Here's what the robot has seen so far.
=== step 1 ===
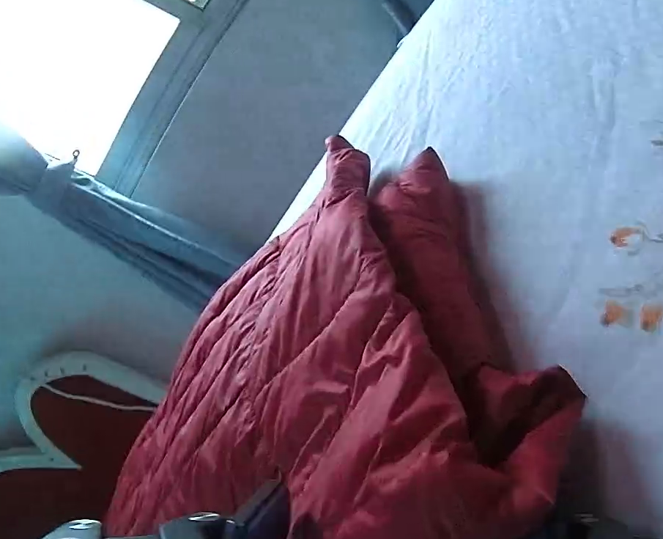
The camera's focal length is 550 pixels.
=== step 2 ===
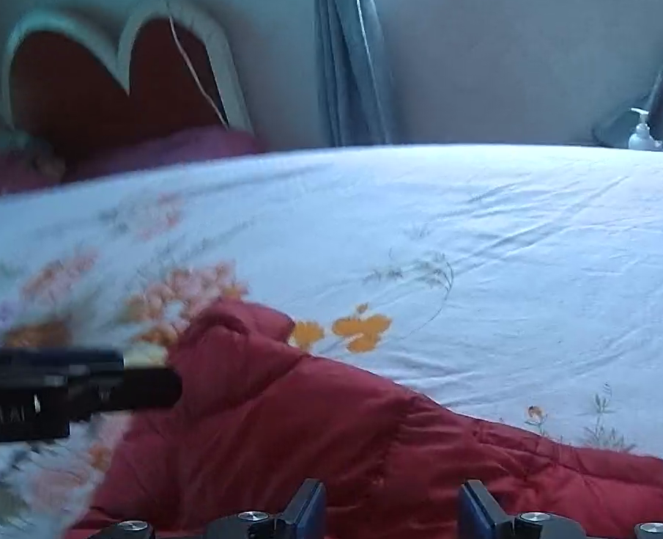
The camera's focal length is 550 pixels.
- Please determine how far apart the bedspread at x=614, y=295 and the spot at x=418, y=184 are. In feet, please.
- 0.8 ft
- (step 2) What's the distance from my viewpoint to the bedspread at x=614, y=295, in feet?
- 1.0 ft
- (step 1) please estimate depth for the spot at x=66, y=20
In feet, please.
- 3.6 ft
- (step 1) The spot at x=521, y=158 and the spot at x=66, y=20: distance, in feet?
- 4.2 ft
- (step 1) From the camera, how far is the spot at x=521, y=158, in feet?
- 0.7 ft
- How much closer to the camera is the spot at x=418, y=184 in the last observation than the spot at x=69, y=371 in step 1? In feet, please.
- 2.7 ft
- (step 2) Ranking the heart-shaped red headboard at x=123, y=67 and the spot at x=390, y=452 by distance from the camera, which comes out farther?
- The heart-shaped red headboard at x=123, y=67
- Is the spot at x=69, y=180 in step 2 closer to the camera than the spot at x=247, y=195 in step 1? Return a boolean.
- False
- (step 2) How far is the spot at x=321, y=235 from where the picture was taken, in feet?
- 1.5 ft
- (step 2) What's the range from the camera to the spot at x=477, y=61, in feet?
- 4.2 ft
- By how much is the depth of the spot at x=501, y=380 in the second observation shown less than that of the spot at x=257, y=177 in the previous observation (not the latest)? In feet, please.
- 3.4 ft
